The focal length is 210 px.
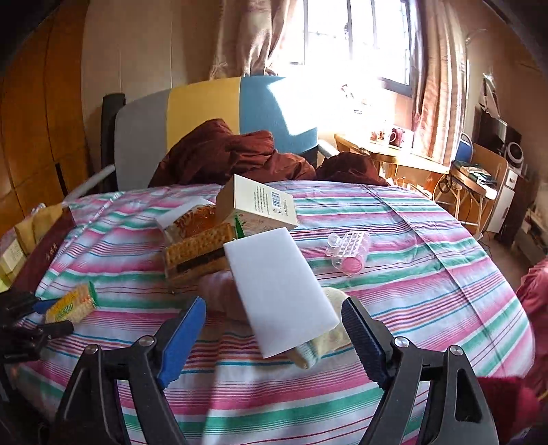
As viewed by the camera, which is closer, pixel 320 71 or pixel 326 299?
pixel 326 299

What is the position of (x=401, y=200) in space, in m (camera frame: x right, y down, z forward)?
(0.310, -0.097, 0.435)

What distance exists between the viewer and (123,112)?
0.797 metres

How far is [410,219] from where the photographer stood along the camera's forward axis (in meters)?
0.365

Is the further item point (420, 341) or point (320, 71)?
point (320, 71)

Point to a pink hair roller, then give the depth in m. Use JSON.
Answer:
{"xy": [349, 250], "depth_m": 0.250}

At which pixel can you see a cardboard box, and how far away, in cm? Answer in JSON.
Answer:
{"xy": [260, 205], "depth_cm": 24.4}

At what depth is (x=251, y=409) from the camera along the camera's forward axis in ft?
0.397

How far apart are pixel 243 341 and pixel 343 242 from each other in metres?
0.176

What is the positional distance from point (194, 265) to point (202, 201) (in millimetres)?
180

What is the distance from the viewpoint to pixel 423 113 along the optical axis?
0.966m

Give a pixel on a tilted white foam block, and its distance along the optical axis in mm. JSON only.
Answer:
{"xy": [281, 287], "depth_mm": 150}

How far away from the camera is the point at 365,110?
96.2 centimetres

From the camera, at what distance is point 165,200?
1.317 ft

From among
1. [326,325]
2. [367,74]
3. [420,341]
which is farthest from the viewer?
[367,74]

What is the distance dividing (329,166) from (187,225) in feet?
1.416

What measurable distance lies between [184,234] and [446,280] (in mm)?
381

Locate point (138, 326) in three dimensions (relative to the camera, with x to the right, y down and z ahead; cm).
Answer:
(-14.3, 9.1, 17.7)

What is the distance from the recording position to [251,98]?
32.72 inches

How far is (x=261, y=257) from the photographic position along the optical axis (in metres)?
0.167
